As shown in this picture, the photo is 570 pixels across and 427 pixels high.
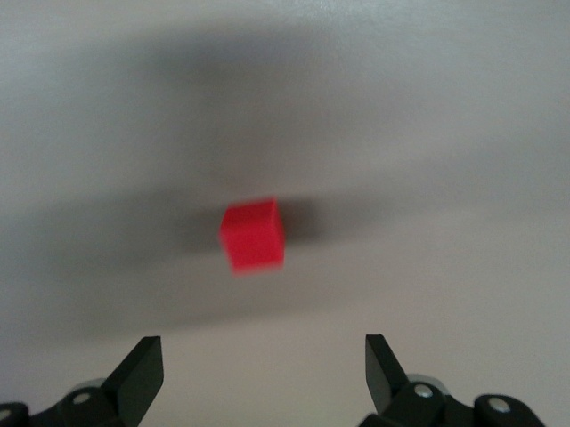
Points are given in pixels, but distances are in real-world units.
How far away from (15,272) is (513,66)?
37.7cm

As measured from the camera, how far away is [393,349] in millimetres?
305

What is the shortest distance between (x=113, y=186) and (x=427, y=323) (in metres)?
0.266

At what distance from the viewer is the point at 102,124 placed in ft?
0.698

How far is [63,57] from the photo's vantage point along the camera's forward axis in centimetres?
19.4

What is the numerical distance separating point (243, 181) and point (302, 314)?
0.415ft

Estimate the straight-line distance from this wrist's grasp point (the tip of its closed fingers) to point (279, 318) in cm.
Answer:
13.0

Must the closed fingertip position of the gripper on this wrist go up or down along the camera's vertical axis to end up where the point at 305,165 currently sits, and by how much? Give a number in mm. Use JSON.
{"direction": "up", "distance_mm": 92}

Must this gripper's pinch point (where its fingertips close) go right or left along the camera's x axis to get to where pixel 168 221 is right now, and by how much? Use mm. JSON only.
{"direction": "left", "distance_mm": 74}

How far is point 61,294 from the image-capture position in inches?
11.17

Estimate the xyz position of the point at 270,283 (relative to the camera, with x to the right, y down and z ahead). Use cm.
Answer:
(-1.3, 5.4, 27.2)

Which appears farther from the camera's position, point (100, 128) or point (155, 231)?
point (155, 231)

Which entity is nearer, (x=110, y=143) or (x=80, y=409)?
(x=80, y=409)

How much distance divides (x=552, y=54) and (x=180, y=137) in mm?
218

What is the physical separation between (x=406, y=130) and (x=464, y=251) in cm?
10.6

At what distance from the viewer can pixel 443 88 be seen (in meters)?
0.198

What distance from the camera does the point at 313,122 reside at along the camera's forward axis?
0.209m

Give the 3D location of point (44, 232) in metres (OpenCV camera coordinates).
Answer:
(-0.181, 0.013, 0.254)

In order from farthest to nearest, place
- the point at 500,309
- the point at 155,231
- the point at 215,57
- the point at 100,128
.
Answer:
the point at 500,309
the point at 155,231
the point at 100,128
the point at 215,57

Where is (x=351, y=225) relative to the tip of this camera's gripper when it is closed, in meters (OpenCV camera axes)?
(0.056, -0.052, 0.081)

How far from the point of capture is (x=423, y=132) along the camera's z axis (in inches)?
8.29

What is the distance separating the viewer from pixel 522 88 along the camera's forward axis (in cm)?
19.6

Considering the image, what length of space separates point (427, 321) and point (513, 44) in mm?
209

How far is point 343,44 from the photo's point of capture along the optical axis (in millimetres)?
188

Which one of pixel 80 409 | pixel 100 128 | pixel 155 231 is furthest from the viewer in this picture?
pixel 155 231

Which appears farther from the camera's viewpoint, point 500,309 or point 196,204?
point 500,309

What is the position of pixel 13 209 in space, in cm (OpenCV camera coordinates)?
(-19.6, -0.4, 24.4)
